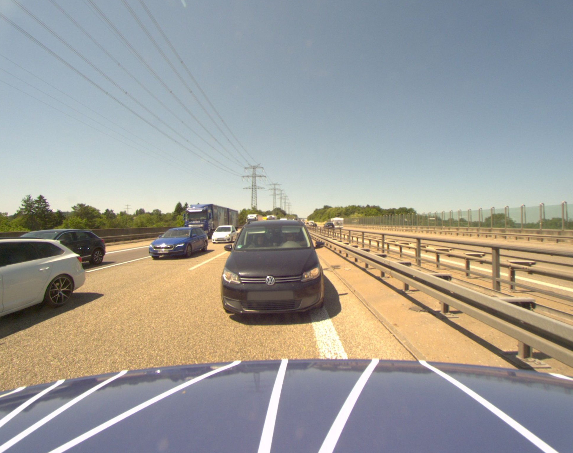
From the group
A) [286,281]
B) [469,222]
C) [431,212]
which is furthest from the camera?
[431,212]

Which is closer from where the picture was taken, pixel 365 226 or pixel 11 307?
pixel 11 307

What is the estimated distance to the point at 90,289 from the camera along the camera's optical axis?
739 cm

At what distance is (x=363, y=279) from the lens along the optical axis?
7393 millimetres

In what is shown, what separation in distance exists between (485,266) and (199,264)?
994 centimetres

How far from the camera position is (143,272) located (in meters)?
9.83

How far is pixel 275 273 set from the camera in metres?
4.11

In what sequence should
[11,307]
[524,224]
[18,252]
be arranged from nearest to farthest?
[11,307] → [18,252] → [524,224]

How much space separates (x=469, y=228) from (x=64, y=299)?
4120 cm

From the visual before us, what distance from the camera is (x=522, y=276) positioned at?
5044 mm

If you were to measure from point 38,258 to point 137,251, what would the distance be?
1347 centimetres

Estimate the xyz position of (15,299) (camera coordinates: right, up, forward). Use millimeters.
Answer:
(-4488, -1197, 4405)

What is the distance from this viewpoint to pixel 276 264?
4590 millimetres

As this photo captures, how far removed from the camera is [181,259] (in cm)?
1319

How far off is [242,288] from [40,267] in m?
4.11

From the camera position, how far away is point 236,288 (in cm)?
399

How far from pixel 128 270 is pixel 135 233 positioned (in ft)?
72.0

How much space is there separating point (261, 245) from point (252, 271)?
73.1 inches

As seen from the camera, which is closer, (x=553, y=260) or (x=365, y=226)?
(x=553, y=260)

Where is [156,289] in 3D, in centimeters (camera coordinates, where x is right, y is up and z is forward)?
(-350, -168, 716)

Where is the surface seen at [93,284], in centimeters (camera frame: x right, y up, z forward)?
(-580, -172, 798)

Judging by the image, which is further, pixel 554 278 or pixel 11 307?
pixel 554 278

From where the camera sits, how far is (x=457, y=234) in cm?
3786
